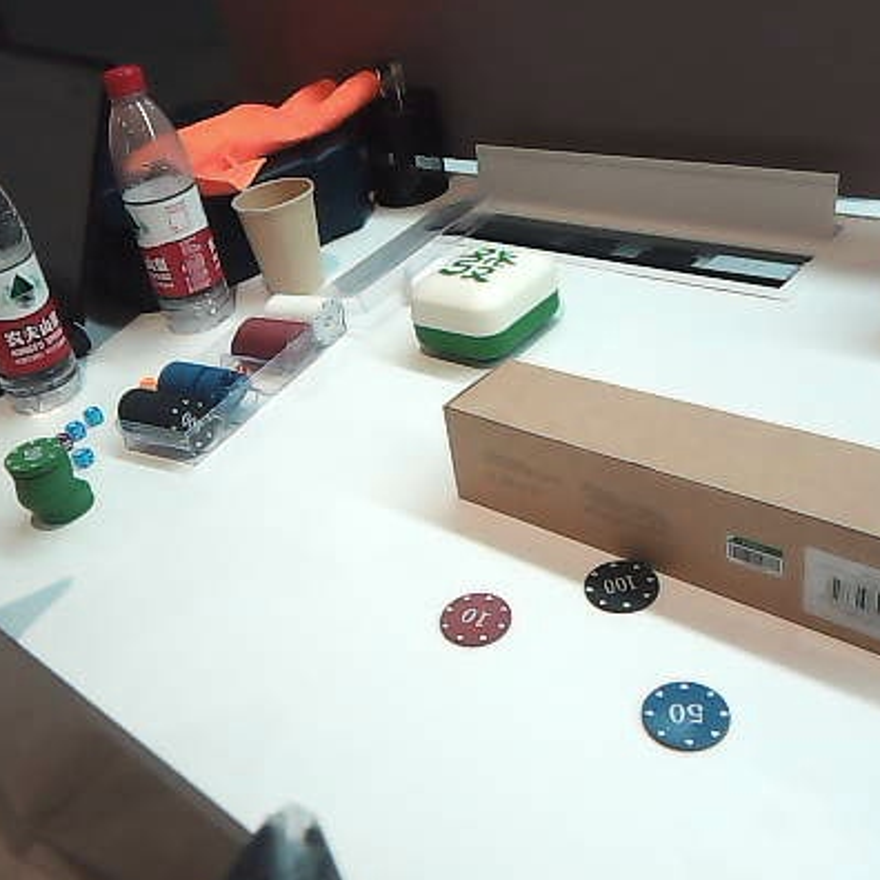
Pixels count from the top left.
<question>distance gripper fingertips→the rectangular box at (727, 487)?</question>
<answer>about 42.7 cm</answer>
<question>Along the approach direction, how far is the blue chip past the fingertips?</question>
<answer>about 26.6 cm</answer>
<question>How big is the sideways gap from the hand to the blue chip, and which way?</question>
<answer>13.9 cm to the right</answer>
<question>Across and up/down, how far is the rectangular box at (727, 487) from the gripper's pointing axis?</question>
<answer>16.7 cm to the right and 19.4 cm down</answer>
